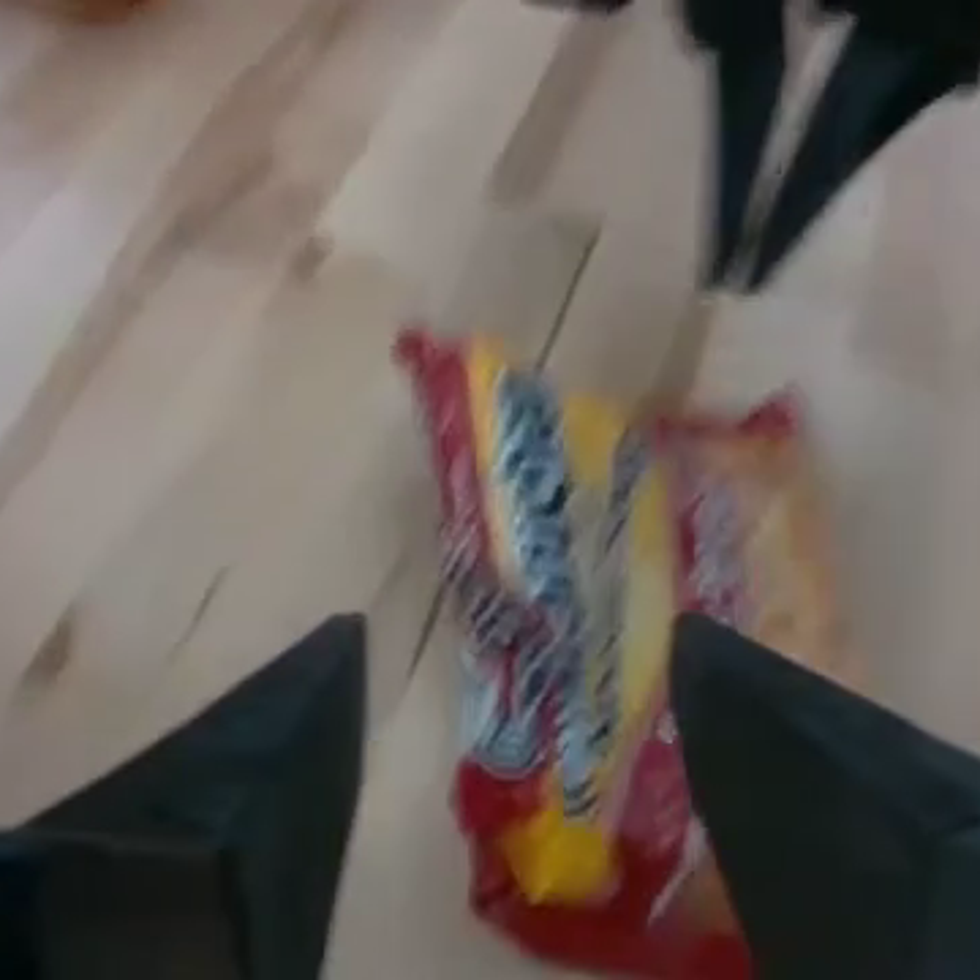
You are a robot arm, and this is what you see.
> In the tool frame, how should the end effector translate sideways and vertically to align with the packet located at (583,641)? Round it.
Move 2 centimetres to the right and 4 centimetres down.
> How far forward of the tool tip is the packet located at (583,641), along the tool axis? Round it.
Around 7 centimetres forward.
